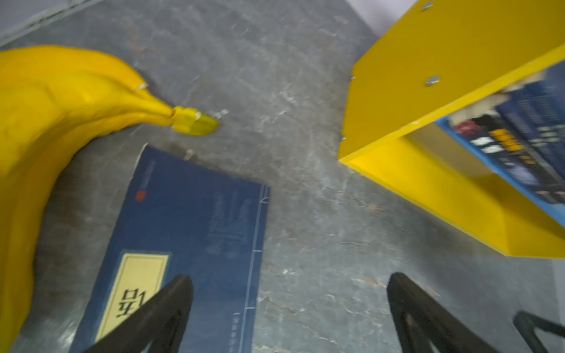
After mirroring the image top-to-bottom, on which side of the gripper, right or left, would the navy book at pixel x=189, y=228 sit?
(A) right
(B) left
B
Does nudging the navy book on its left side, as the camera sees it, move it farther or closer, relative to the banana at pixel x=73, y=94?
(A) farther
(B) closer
A
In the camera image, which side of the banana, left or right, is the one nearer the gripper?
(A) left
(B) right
B
